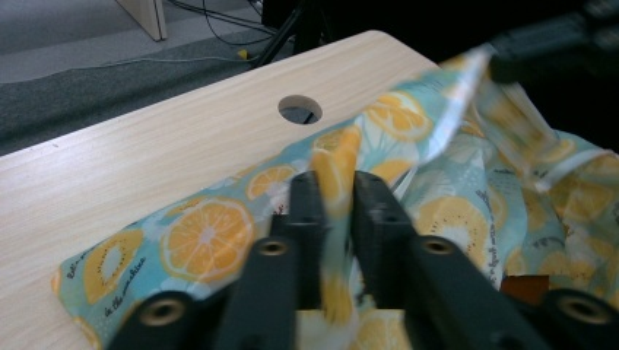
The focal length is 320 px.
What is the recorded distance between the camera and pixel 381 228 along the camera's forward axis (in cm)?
7.5

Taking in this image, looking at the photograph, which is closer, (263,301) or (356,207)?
(263,301)

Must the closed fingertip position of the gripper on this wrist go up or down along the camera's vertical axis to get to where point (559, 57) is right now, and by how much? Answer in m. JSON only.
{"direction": "up", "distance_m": 0.068}

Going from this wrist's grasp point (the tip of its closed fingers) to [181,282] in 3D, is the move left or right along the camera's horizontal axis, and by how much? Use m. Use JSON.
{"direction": "left", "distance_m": 0.075}

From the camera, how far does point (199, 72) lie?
1.418m

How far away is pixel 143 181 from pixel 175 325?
23.7 centimetres

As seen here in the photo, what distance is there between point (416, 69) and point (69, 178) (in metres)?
0.431

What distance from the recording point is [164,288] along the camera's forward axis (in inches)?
6.30

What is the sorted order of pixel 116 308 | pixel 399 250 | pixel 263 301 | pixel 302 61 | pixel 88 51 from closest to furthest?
1. pixel 263 301
2. pixel 399 250
3. pixel 116 308
4. pixel 302 61
5. pixel 88 51

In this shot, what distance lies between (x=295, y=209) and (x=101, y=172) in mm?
241

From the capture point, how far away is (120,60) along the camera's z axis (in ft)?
4.481

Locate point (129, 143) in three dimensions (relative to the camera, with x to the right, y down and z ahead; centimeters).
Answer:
(-16.1, -2.8, 28.2)

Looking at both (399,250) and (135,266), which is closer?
(399,250)

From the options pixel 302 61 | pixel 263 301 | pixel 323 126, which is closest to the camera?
pixel 263 301

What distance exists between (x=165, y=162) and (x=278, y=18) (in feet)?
4.370

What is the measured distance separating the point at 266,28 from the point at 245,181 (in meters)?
1.739

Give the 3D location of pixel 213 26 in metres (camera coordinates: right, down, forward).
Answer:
(-0.506, -0.785, 1.666)

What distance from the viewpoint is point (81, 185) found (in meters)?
0.247

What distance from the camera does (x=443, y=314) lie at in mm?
53

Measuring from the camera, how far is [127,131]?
0.952 feet

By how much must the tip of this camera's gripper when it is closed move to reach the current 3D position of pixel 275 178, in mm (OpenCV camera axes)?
(-32, -5, 93)

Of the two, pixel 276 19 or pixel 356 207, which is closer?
pixel 356 207

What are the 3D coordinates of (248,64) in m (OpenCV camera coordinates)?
(-0.291, -0.530, 1.517)

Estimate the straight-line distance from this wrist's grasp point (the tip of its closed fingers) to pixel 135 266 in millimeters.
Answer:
125

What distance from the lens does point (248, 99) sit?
0.350 metres

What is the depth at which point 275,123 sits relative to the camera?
0.333 m

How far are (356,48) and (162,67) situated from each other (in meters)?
1.207
